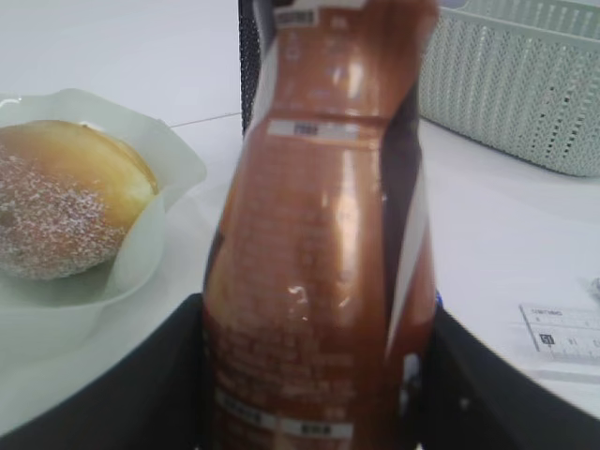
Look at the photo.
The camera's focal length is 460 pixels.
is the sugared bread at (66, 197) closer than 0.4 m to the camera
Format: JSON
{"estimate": true}
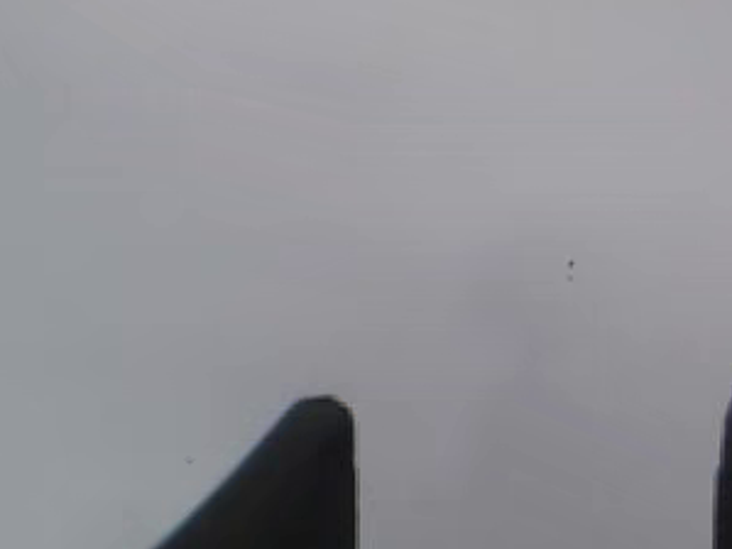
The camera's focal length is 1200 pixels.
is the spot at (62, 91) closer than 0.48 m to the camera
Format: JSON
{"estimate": true}
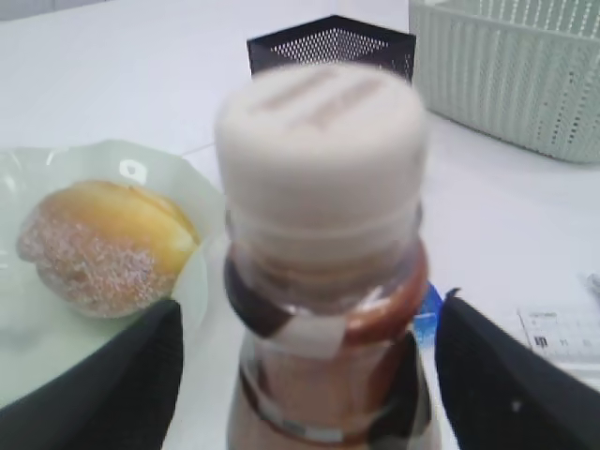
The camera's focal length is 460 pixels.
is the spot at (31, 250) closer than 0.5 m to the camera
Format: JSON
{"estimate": true}
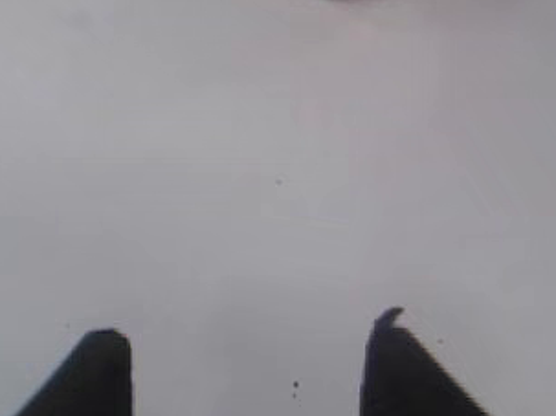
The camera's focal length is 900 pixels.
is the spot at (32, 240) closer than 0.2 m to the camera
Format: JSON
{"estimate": false}
